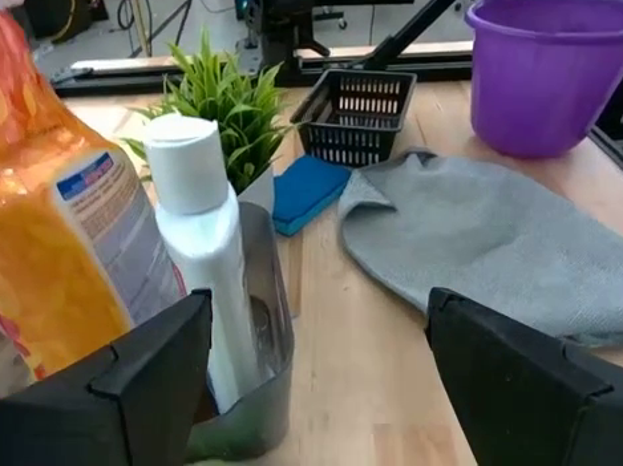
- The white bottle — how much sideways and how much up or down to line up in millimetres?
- 41 millimeters to the left; 9 millimeters up.
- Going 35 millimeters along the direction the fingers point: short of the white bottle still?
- Yes.
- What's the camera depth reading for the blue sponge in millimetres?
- ~418 millimeters.
